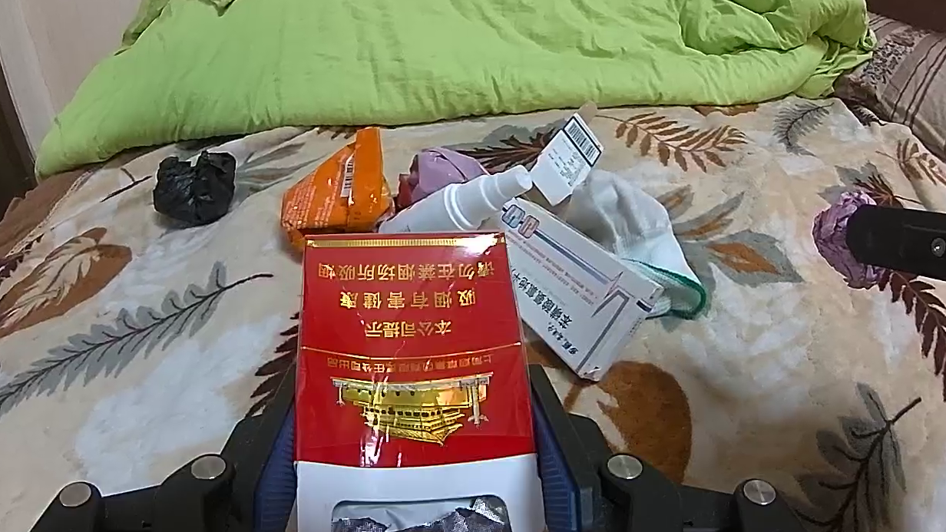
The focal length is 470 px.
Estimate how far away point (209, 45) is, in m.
0.50
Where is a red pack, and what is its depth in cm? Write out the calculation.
Pixel: (413, 394)
Endpoints: (295, 401), (529, 394)
Size in pixels = √((529 - 295)² + (401 - 394)²) = 234 px
Real size ≈ 5.3 cm
Depth = focal length · real size / size in pixels = 470 · 5.3 / 234 = 10.6 cm
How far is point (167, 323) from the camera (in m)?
0.27
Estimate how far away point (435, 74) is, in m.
0.49
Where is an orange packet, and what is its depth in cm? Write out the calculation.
Pixel: (345, 194)
Endpoints: (290, 243), (383, 165)
Size in pixels = √((383 - 290)² + (243 - 165)²) = 121 px
Real size ≈ 7.3 cm
Depth = focal length · real size / size in pixels = 470 · 7.3 / 121 = 28.4 cm
